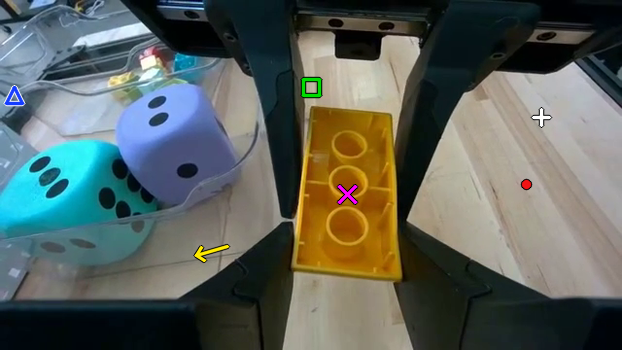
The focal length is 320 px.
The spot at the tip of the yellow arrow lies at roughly 269 mm from the camera.
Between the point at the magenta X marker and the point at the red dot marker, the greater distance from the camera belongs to the point at the red dot marker.
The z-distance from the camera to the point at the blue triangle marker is 458 mm.
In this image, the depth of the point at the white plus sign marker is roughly 289 mm.
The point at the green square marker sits 386 mm from the camera.
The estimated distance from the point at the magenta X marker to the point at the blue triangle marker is 584 mm.
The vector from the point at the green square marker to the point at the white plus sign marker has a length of 241 mm.
